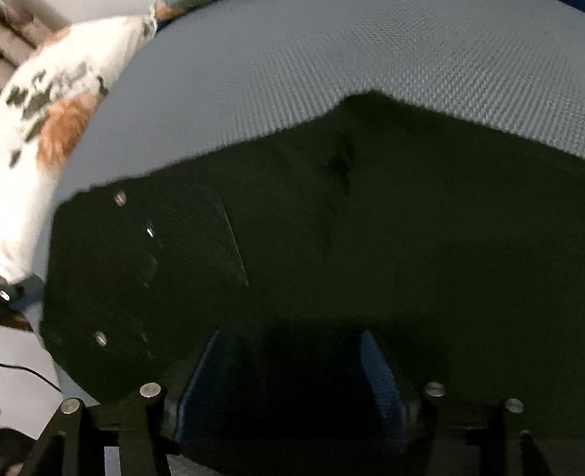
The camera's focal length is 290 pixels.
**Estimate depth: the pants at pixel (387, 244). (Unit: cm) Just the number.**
13.8

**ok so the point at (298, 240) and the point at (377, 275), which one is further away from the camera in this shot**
point at (298, 240)

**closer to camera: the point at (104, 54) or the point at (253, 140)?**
point at (253, 140)

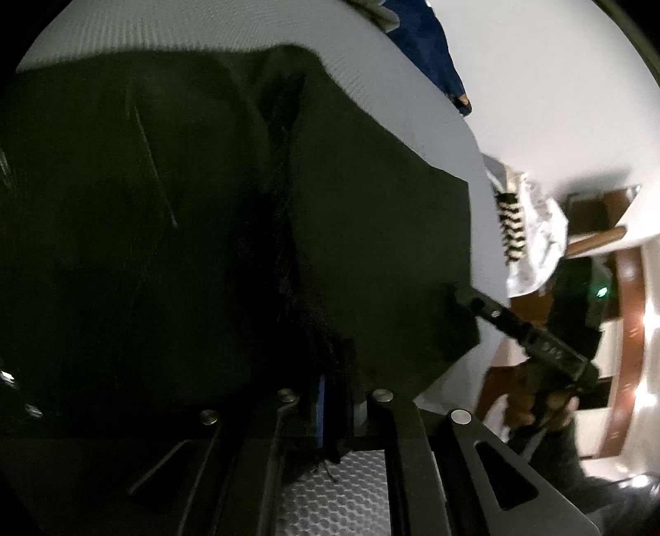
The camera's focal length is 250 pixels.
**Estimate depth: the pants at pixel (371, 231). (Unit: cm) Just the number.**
16.3

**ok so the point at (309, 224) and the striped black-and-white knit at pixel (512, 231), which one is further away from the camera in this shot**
striped black-and-white knit at pixel (512, 231)

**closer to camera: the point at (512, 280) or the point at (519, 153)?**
point at (519, 153)

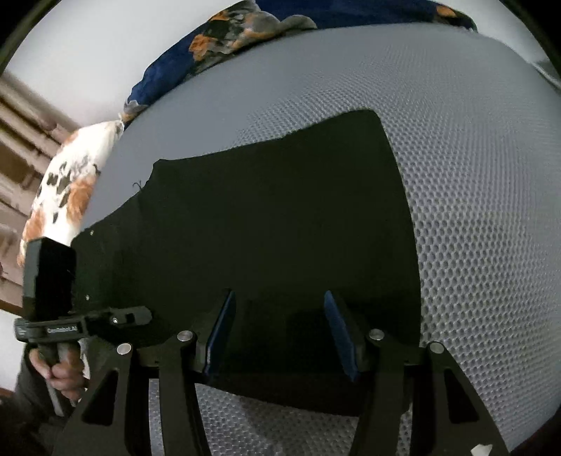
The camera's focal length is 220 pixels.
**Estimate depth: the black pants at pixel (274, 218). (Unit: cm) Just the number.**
15.4

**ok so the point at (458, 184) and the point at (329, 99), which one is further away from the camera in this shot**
point at (329, 99)

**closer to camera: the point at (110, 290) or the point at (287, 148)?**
point at (287, 148)

